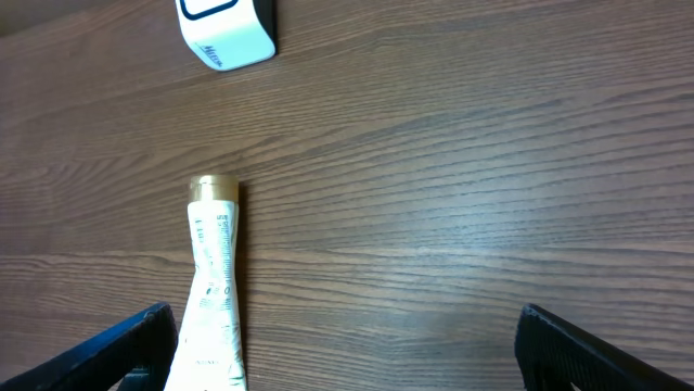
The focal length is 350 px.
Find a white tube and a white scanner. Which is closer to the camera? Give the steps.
White tube: at (208, 358), depth ≈ 30.9 cm
White scanner: at (228, 26), depth ≈ 35.3 cm
Depths: 30.9 < 35.3
Answer: white tube
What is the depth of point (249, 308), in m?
0.345
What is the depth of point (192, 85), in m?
0.431
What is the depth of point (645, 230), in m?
0.252
